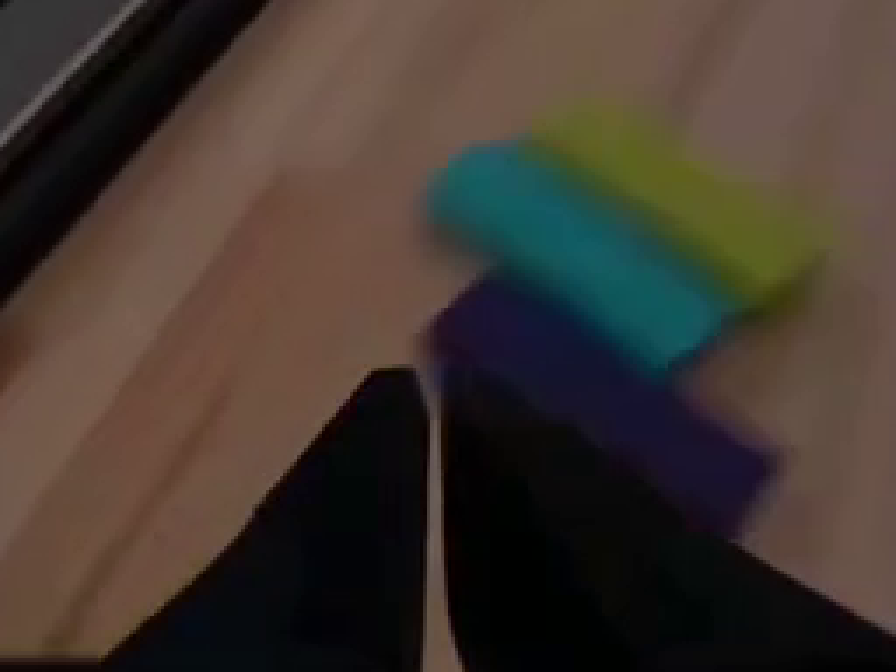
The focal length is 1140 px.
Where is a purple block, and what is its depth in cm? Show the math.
Position in the image: (505, 330)
Opposite edges: (454, 302), (756, 499)
Span in the image = √((756 - 454)² + (499 - 302)²) = 361 px
Actual span ≈ 7.3 cm
Distance = focal length · actual span / span in the image = 1140 · 7.3 / 361 = 23.1 cm
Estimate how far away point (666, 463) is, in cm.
22.4
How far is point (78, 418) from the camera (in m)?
0.257
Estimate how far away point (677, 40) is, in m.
0.327
